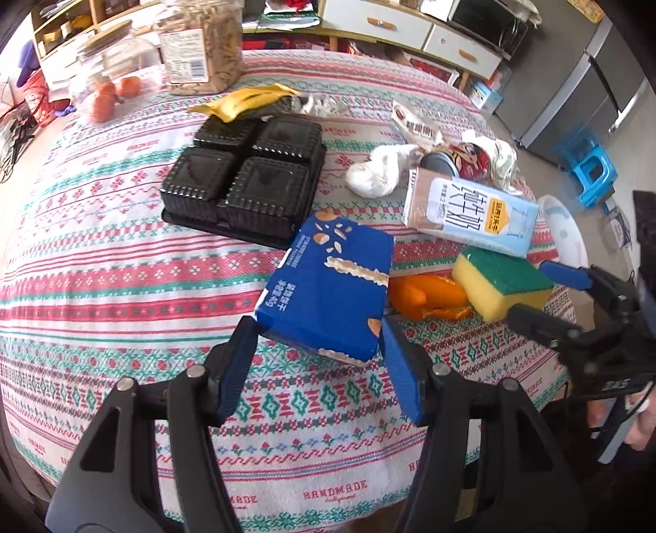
Could you work out the distance between the patterned cloth at 110,291 and the blue biscuit box at 322,302? No need to be exact. Answer in a sentence.
I'd say 159 millimeters.
In the real world, how wide is the blue biscuit box? No need to be exact. Tell me briefly.
roughly 56 millimeters
